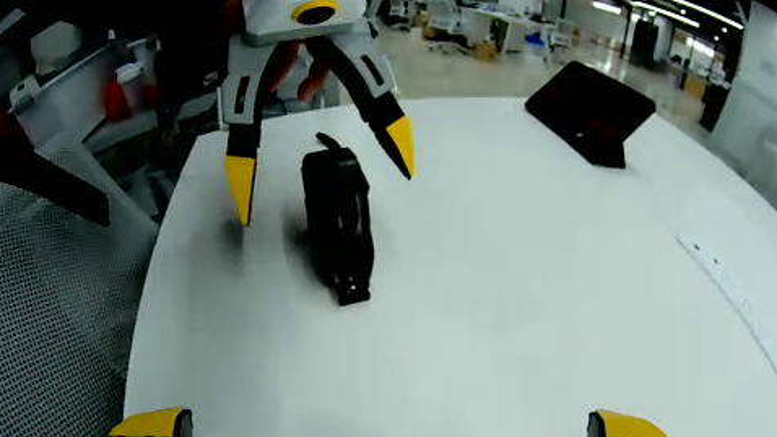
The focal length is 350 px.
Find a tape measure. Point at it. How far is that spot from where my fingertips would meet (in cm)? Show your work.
Where the fingertips would meet: pixel (399, 401), depth ≈ 12.5 cm
Tape measure: pixel (338, 223), depth ≈ 24.3 cm
Forward = object depth − fingertip depth = 24.3 − 12.5 = 11.8 cm
Right of the fingertips ≈ -4.0 cm
Down from the fingertips ≈ -7.7 cm
Total distance = √(forward² + right² + down²) = √(11.8² + (-4.0)² + (-7.7)²) = 14.6 cm
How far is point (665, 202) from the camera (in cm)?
35.9
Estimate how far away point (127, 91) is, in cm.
80.8
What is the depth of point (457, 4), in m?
4.263
